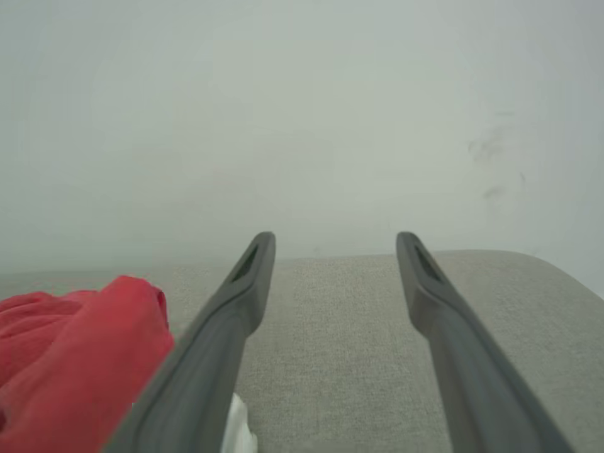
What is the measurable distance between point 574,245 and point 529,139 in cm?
27.1

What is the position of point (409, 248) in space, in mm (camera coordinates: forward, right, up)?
(93, 33, -7)

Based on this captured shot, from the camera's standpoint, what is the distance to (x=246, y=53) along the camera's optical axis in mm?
491

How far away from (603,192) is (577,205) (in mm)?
55

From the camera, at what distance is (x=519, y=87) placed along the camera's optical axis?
476 mm

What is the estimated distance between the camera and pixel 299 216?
602mm

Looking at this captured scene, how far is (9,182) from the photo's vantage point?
2.011ft

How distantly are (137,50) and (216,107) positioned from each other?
0.475ft

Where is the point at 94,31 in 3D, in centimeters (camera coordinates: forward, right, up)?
(49.5, -32.7, 30.8)

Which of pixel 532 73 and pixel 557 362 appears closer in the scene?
pixel 557 362

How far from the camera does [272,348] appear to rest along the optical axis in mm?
271

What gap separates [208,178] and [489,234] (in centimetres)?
56.3

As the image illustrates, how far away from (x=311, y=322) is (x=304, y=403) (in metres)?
0.08

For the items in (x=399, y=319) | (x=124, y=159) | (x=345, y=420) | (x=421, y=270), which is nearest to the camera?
(x=421, y=270)

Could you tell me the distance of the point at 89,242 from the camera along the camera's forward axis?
0.66 meters

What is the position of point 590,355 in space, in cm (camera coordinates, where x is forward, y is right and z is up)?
(23.8, 25.2, -11.3)

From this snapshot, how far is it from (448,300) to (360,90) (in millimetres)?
496

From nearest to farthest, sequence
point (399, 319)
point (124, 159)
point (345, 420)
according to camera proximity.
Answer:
point (345, 420) < point (399, 319) < point (124, 159)

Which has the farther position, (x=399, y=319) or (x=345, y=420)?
(x=399, y=319)

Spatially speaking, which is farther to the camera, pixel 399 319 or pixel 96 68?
pixel 96 68

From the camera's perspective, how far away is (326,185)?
572 millimetres

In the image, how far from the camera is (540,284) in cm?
33.7

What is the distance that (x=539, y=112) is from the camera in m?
0.49
